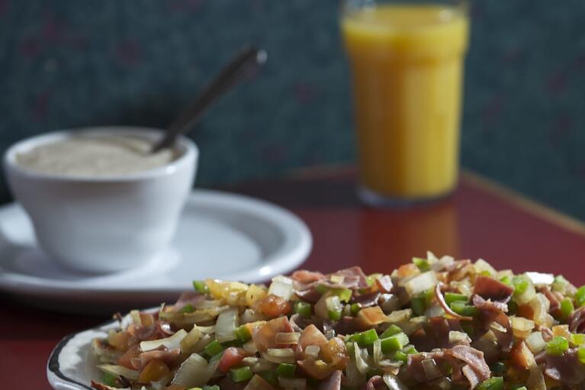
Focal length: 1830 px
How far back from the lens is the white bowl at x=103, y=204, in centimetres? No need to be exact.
About 97 cm
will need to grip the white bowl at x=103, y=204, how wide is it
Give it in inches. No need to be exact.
About 3 in
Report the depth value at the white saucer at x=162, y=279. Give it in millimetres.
About 991 mm
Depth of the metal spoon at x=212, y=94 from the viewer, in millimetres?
About 1052 mm
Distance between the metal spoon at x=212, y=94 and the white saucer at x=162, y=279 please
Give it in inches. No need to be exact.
About 5 in
